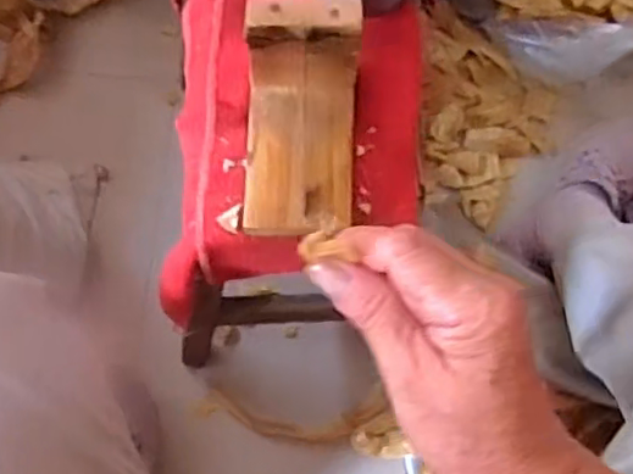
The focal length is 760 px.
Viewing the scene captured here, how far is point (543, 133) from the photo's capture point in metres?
0.940

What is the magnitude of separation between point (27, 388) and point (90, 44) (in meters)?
0.669

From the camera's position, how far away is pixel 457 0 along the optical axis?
99.5 centimetres

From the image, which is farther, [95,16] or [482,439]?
[95,16]

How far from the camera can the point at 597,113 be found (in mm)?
959

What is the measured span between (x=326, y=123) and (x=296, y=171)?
34 millimetres

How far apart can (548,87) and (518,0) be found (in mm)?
110

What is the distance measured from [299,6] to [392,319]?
181mm

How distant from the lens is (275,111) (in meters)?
0.446

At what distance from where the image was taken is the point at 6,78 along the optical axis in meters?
0.922

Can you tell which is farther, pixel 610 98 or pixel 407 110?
pixel 610 98

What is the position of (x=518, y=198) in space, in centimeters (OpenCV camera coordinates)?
(23.6, -4.5, 90.8)

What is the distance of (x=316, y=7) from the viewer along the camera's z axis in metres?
0.392

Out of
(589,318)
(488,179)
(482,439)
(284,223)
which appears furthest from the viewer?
(488,179)

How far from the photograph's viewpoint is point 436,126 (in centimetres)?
91.9

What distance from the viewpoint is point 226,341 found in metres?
0.839

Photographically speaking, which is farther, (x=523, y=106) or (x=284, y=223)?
(x=523, y=106)

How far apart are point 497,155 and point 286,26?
578 millimetres

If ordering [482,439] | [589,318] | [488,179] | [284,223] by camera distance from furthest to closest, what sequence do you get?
[488,179] > [589,318] > [284,223] > [482,439]

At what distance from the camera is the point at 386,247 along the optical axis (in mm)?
295

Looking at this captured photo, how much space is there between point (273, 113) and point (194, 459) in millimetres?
497

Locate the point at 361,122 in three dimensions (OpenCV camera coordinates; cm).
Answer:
(2.7, -6.9, 46.3)

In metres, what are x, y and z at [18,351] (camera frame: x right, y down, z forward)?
(-0.164, 0.063, 0.409)
